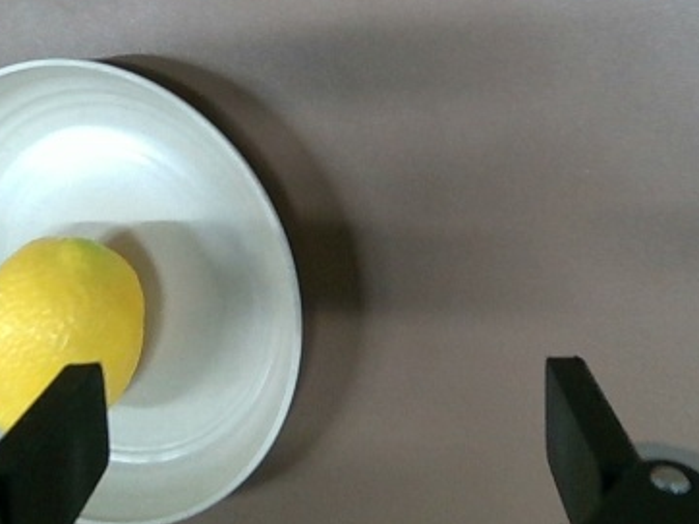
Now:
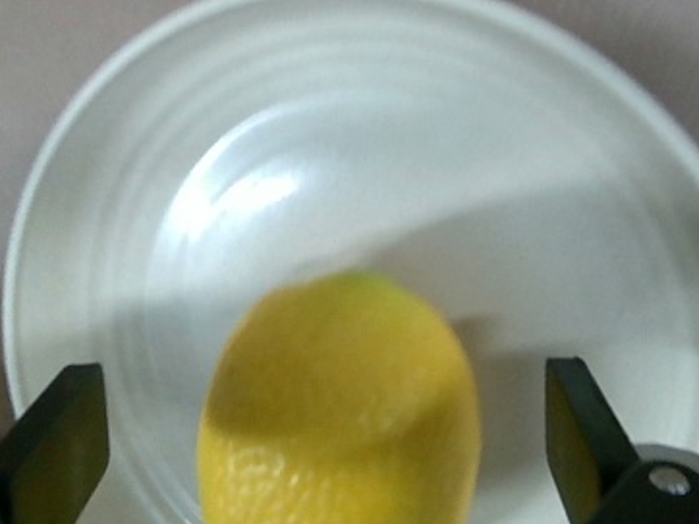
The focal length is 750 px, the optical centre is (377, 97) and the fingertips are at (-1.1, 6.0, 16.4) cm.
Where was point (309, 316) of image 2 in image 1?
[44, 261]
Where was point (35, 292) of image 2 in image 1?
out of view
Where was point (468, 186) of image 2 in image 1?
[178, 206]
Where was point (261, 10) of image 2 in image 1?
[79, 70]
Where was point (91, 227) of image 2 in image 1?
out of view
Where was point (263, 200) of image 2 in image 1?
[65, 177]
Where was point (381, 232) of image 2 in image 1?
[127, 218]
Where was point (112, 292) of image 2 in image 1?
out of view
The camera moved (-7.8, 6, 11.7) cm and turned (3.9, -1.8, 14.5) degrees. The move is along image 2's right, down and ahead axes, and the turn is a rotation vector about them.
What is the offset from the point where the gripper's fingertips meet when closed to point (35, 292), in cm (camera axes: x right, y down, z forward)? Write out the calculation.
In image 1: out of view, so can't triangulate
Depth by eye: about 21.6 cm
Right of the camera = (x - centre x) * depth / focal length = (35 - 377) * 21.6 / 750 = -9.8 cm
Down from the camera = (y - centre y) * depth / focal length = (292 - 97) * 21.6 / 750 = 5.6 cm
Offset = (right, down, depth) - fingertips = (-9.8, 5.6, 21.6) - (-1.1, 6.0, 16.4) = (-8.7, -0.4, 5.2) cm
If I closed now, would that point be between the fingertips? no
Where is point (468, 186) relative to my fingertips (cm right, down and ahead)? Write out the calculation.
In image 1: (178, 206)
Lens distortion: small
Without the rotation = (178, 206) rotated by (-3.9, 1.8, -14.5) degrees = (240, 301)
Disparity in x = 240 - 468 = -228 px
Pixels from centre = 240 - 377 = -137 px
Depth = (focal length * move right - pixels from centre * move ahead) / disparity = (750 * (-7.8) - (-137) * 11.7) / (-228) = (-5850 - (-1602.9)) / (-228) = -4247.1 / (-228) = 18.6 cm
Right of the camera = (x - centre x) * depth / focal length = (468 - 377) * 18.6 / 750 = 2.3 cm
Down from the camera = (y - centre y) * depth / focal length = (186 - 97) * 18.6 / 750 = 2.2 cm
Offset = (right, down, depth) - fingertips = (2.3, 2.2, 18.6) - (-1.1, 6.0, 16.4) = (3.4, -3.8, 2.2) cm
If I closed now, would that point be between the fingertips? no
